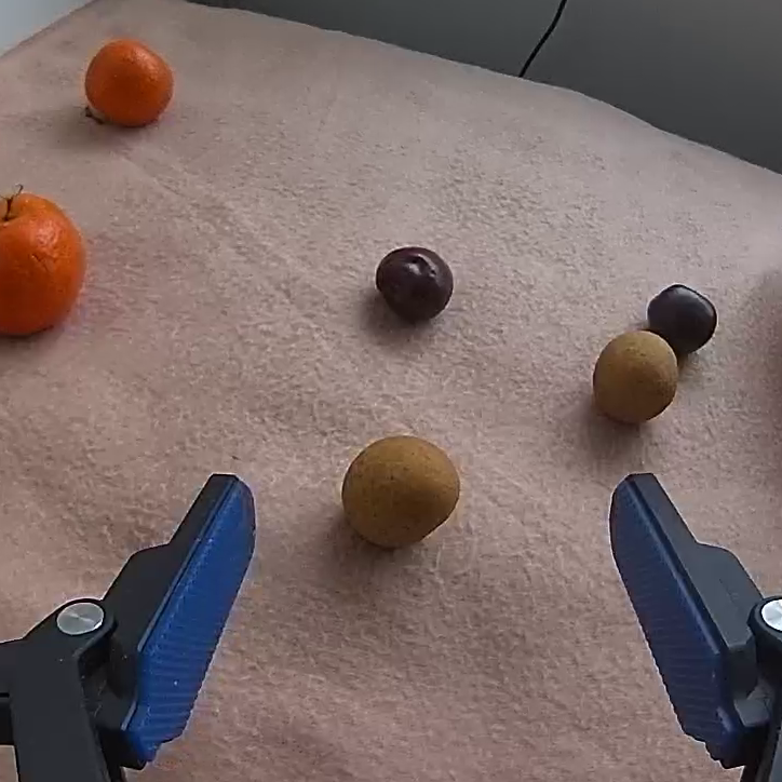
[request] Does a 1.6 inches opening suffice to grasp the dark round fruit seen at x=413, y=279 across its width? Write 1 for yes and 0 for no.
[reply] 1
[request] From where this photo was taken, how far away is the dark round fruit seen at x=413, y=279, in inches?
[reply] 7.8 inches
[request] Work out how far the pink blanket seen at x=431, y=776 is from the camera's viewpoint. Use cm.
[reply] 11.3 centimetres
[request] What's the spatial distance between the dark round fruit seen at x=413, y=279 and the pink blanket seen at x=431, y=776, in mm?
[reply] 136 millimetres
